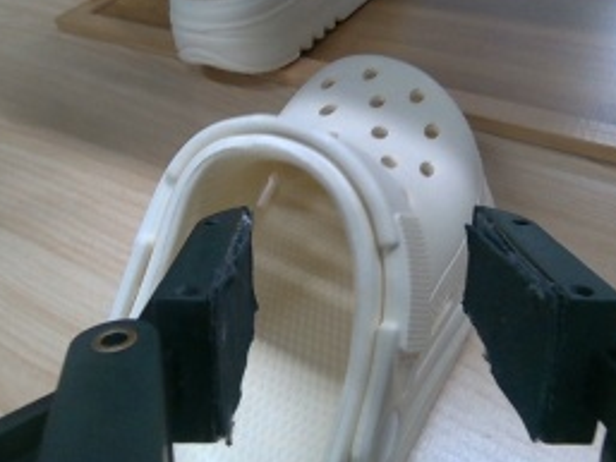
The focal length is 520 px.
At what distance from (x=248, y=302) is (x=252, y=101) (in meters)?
0.26

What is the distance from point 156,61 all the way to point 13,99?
0.348 ft

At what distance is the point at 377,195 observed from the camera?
0.14m

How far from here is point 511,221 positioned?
0.09 m

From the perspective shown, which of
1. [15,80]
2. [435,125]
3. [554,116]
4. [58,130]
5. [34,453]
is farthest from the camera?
[15,80]

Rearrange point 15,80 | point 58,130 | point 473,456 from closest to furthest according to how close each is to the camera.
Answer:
point 473,456, point 58,130, point 15,80

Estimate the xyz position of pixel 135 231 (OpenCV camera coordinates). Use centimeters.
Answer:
(-8.9, 0.0, 27.2)

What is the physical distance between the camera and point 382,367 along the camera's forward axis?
0.13 metres

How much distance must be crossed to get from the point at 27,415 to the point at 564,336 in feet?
0.23

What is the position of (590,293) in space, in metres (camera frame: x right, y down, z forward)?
(0.039, 0.009, 0.072)

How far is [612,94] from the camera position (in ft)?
0.96

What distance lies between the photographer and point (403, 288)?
0.429ft

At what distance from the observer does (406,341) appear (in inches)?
4.98

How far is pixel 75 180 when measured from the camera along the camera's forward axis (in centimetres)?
30.6

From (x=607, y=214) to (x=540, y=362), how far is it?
201 millimetres

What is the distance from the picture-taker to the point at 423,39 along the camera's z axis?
0.36 metres

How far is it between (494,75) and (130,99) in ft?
0.79

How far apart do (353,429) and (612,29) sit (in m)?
0.33

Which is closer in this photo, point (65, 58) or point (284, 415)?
point (284, 415)

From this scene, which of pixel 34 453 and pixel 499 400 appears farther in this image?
pixel 499 400

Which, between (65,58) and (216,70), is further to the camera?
(65,58)

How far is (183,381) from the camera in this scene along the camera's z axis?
0.07 m

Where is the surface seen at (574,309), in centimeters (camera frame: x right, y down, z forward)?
(3.6, 1.1, 7.0)
